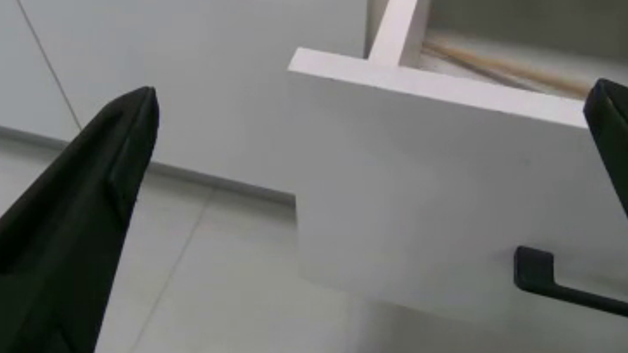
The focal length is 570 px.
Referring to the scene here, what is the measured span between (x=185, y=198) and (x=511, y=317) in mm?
564

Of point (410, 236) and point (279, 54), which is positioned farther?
point (279, 54)

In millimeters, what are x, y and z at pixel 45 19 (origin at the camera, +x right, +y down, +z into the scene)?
(-294, -172, 617)

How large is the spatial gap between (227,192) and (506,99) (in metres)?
0.63

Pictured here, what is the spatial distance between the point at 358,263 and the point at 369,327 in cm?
36.3

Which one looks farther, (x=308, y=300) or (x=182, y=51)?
(x=308, y=300)

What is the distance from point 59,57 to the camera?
25.92 inches

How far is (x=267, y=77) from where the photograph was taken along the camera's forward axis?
58.5cm

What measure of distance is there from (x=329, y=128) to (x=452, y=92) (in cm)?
6.9

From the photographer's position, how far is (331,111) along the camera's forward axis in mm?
287

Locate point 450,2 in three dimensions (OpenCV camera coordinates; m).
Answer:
(0.143, -0.183, 0.578)

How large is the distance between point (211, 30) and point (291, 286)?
36.8cm

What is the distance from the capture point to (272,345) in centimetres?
72.9

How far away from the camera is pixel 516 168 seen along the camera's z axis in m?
0.28

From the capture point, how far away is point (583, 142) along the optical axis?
0.26 metres

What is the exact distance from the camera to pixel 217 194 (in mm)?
850

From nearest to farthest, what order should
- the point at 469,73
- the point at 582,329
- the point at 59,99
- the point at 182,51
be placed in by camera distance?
the point at 582,329 → the point at 469,73 → the point at 182,51 → the point at 59,99

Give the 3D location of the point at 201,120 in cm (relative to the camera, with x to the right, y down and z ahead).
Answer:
(-13.2, -6.7, 66.6)

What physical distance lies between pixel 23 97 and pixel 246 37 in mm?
365

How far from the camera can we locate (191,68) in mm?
606

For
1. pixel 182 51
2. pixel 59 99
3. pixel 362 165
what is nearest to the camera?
pixel 362 165

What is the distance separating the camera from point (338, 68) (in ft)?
0.90

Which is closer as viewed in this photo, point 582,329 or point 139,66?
point 582,329
